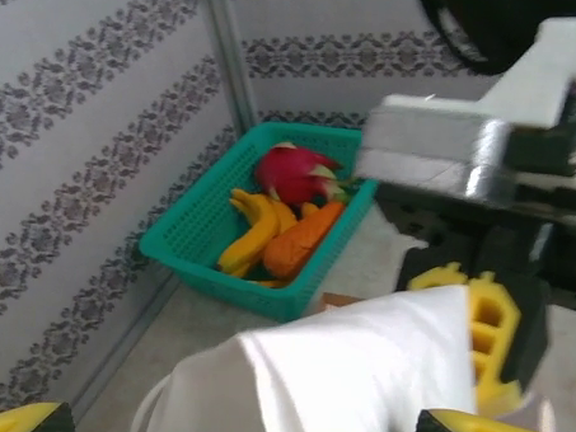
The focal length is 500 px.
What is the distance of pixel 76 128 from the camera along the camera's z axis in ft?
2.009

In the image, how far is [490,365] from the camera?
18.1cm

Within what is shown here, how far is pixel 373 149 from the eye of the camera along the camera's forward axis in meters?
0.161

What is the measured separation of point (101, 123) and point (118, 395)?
0.360 m

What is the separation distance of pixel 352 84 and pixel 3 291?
0.596 meters

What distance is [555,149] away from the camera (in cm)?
14.2

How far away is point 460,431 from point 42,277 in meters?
0.605

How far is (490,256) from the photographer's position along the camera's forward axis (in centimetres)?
19.1

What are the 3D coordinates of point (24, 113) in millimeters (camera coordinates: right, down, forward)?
(-296, -116, 543)

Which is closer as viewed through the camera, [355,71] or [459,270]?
[459,270]

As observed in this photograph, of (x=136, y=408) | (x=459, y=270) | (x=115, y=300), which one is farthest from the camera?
(x=115, y=300)

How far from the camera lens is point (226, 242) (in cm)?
83.0

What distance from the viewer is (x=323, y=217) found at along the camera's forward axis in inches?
27.56

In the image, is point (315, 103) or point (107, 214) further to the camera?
point (315, 103)

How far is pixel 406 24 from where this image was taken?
73.6 centimetres

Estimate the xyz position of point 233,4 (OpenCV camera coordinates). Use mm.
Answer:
(-89, -339, 819)

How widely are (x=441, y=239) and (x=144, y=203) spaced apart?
60.2 centimetres

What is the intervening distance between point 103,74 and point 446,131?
592mm

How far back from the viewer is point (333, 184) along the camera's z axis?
0.797 meters

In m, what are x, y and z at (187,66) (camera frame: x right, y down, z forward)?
(-0.160, -0.236, 0.798)

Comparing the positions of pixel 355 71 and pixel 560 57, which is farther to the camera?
pixel 355 71

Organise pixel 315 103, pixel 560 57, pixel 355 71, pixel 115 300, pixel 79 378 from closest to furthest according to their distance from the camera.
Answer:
pixel 560 57, pixel 79 378, pixel 115 300, pixel 355 71, pixel 315 103

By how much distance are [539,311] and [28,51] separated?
1.847 ft
